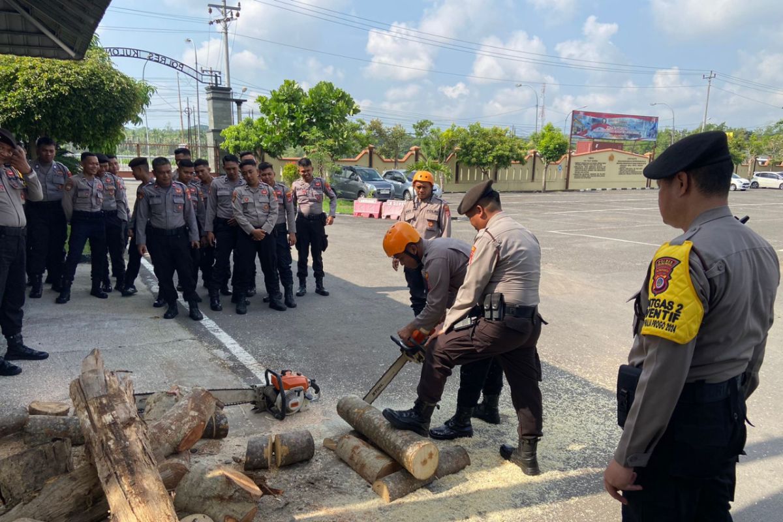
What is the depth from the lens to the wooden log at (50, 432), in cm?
325.2
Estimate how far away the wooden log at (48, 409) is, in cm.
344.5
